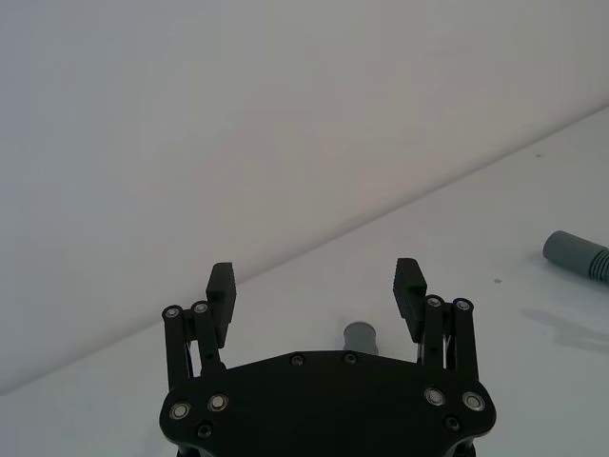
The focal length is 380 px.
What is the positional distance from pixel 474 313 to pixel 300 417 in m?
0.26

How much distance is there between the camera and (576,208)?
432mm

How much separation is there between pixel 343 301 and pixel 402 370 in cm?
24.3

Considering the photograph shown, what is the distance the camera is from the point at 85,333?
0.35 m

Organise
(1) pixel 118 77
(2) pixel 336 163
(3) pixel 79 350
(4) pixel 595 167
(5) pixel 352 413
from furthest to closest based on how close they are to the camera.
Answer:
(4) pixel 595 167 > (2) pixel 336 163 > (3) pixel 79 350 > (1) pixel 118 77 > (5) pixel 352 413

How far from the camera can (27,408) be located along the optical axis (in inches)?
12.04

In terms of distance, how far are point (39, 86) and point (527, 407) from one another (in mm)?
397

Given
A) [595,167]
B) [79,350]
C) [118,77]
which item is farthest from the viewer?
[595,167]

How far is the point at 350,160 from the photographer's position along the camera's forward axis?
0.43 metres

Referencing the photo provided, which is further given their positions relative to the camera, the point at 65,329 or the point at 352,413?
the point at 65,329

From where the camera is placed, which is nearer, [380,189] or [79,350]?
[79,350]

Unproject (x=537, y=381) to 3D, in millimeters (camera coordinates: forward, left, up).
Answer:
(256, -161, -104)

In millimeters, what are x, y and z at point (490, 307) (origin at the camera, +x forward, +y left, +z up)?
(318, -160, -67)

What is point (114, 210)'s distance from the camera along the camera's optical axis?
1.052 feet

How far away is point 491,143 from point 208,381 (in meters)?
0.58

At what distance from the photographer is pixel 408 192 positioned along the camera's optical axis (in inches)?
20.13

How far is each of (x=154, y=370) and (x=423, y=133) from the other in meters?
0.41

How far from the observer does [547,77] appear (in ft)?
1.86

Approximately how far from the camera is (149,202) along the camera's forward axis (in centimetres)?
33.3

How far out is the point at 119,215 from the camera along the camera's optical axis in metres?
0.32

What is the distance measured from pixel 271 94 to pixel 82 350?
0.30m

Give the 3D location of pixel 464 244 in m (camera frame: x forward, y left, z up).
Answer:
(0.400, -0.173, -0.015)

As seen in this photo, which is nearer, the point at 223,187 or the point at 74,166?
the point at 74,166
